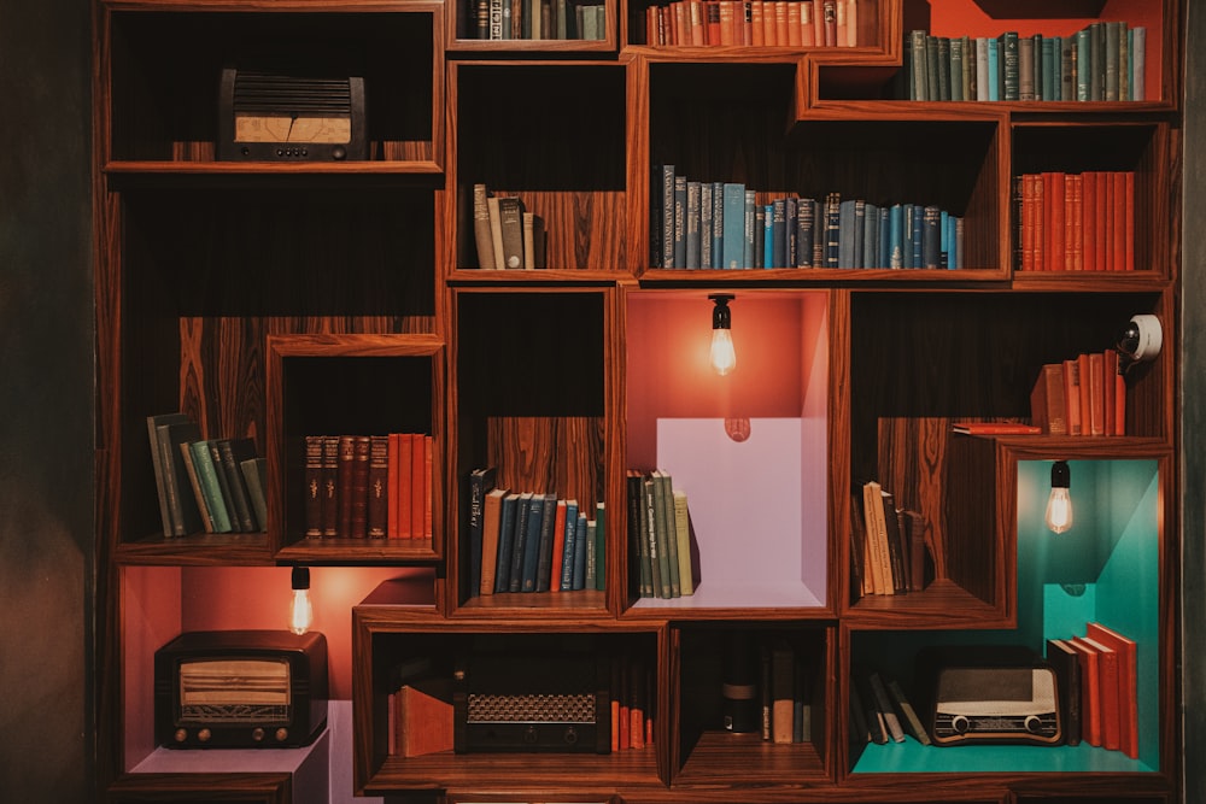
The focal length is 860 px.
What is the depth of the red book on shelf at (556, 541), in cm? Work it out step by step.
Endpoints: (562, 500), (554, 592)
Real size ≈ 23.5 cm
Size in pixels = √((562 - 554)² + (592 - 500)²) = 92 px
Distance = focal length · real size / size in pixels = 860 · 23.5 / 92 = 219.7 cm
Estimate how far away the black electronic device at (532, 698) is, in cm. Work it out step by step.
Endpoints: (454, 705), (610, 705)
Real size ≈ 39.1 cm
Size in pixels = 610 - 454 = 156 px
Distance = focal length · real size / size in pixels = 860 · 39.1 / 156 = 215.6 cm
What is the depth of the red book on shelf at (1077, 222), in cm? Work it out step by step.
Endpoints: (1078, 174), (1077, 270)
Real size ≈ 23.7 cm
Size in pixels = √((1078 - 1077)² + (270 - 174)²) = 96 px
Distance = focal length · real size / size in pixels = 860 · 23.7 / 96 = 212.3 cm
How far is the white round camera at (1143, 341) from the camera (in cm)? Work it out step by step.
Endpoints: (1139, 314), (1139, 363)
Real size ≈ 11.7 cm
Size in pixels = 363 - 314 = 49 px
Distance = focal length · real size / size in pixels = 860 · 11.7 / 49 = 205.3 cm
